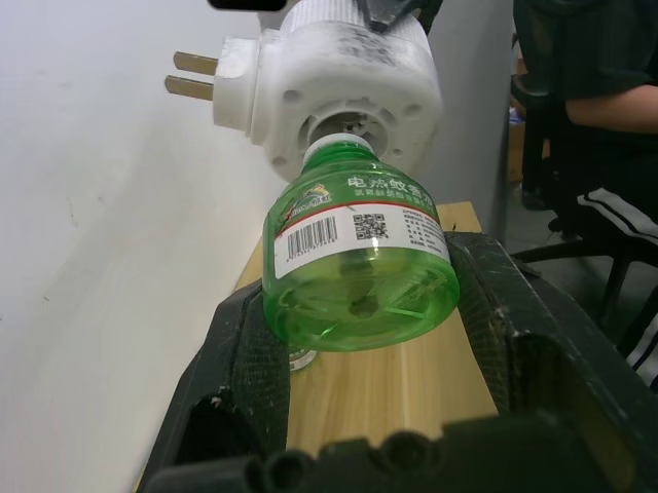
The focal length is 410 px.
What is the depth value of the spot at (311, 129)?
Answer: approximately 11.9 centimeters
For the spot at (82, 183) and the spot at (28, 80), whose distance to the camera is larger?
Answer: the spot at (82, 183)
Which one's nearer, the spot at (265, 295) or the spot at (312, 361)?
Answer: the spot at (265, 295)
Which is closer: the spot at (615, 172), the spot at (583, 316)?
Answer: the spot at (583, 316)
